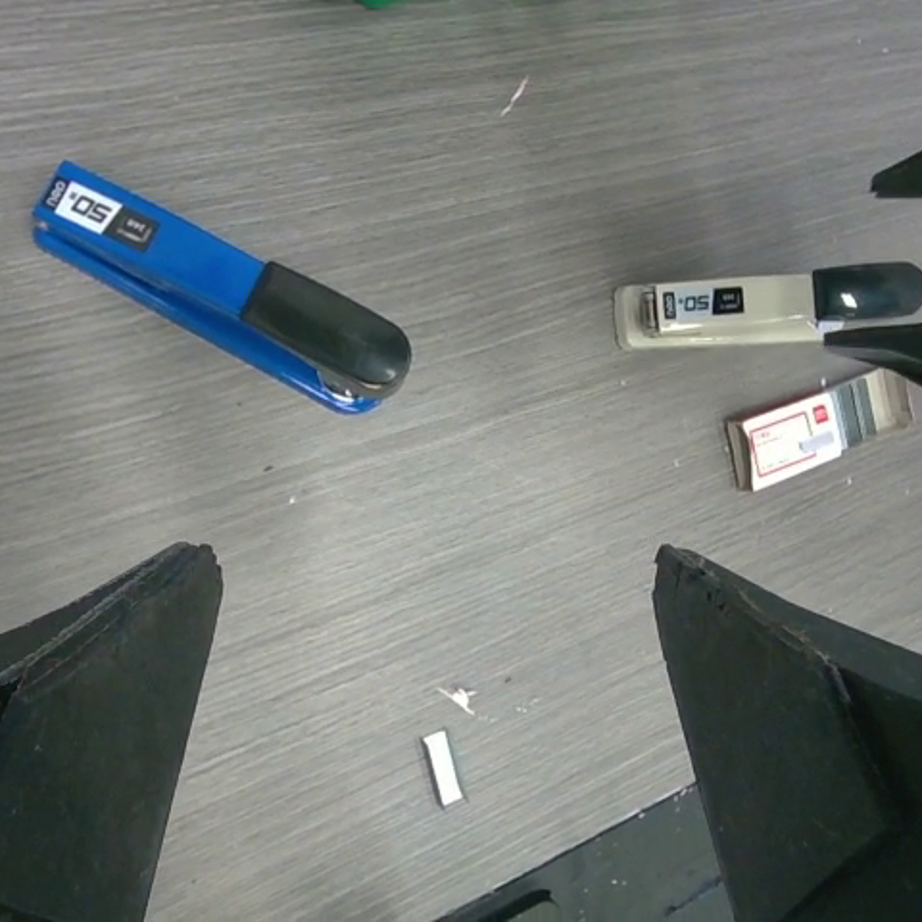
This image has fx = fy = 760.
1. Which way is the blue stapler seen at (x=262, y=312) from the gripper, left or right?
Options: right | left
left
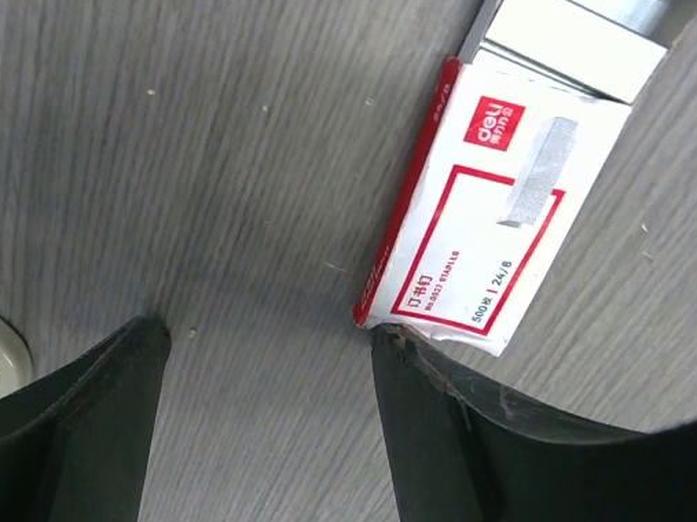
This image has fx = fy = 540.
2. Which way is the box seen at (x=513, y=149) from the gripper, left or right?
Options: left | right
right
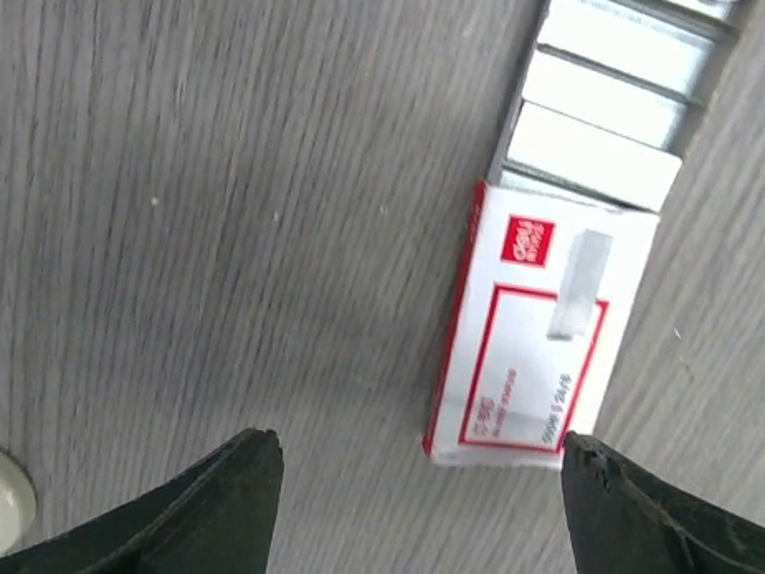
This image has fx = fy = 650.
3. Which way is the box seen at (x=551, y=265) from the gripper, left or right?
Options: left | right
right
